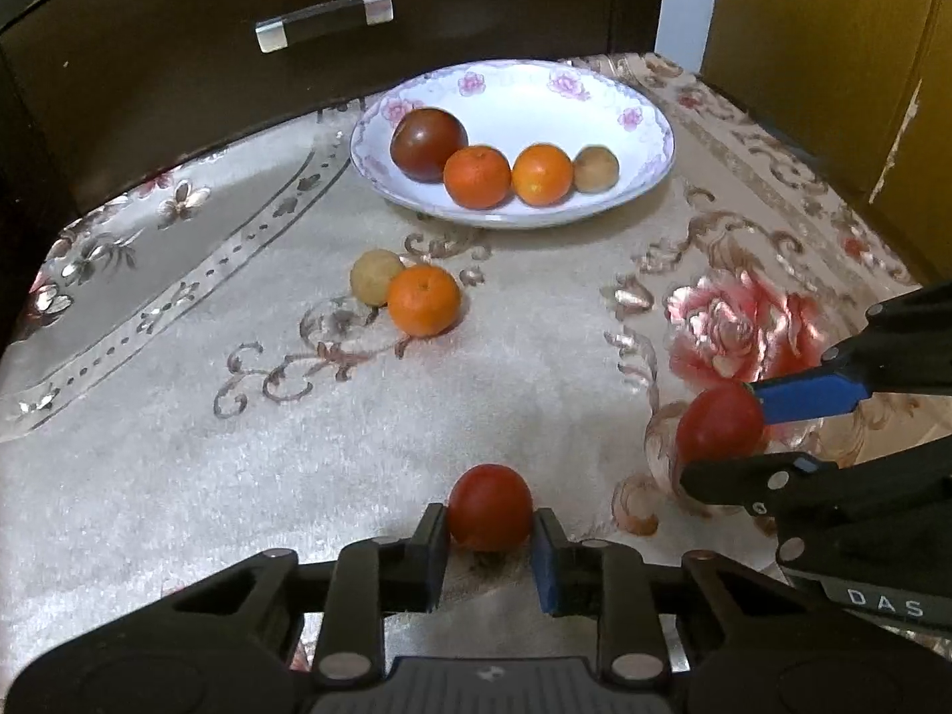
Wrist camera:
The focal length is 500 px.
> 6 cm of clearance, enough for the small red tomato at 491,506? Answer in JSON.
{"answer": true}
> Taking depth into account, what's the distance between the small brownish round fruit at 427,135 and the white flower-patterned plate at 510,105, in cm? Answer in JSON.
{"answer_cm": 9.7}
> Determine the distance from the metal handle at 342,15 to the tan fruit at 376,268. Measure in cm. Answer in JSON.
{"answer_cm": 19.1}
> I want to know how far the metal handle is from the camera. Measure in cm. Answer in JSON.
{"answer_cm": 23.3}
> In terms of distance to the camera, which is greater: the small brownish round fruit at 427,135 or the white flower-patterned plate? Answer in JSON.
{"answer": "white flower-patterned plate"}
